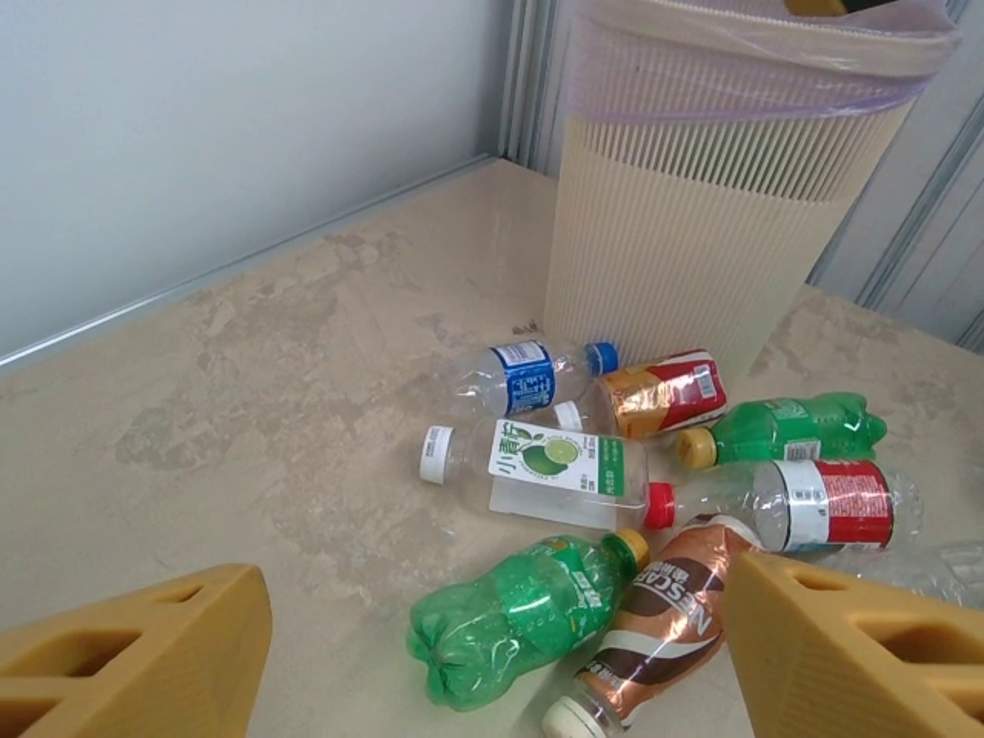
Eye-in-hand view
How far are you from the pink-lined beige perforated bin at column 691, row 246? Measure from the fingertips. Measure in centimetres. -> Measured from the fingertips, the pink-lined beige perforated bin at column 691, row 246 is 39.1 centimetres away.
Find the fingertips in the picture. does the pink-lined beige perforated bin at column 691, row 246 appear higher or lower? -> The pink-lined beige perforated bin at column 691, row 246 is higher in the picture.
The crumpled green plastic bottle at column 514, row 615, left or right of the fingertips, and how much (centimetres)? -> I need to move sideways to line up with the crumpled green plastic bottle at column 514, row 615, and the move is 1.3 centimetres right.
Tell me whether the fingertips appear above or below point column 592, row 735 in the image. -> In the image, the fingertips are above point column 592, row 735.
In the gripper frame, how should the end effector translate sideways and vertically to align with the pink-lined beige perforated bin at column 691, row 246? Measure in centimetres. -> The alignment correction needed for the pink-lined beige perforated bin at column 691, row 246 in the end effector's frame is 14.6 centimetres right and 4.2 centimetres down.
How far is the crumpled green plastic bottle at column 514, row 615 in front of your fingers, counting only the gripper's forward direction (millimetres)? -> Looking down the gripper's axis, the fingertips are behind the crumpled green plastic bottle at column 514, row 615 by 155 millimetres.
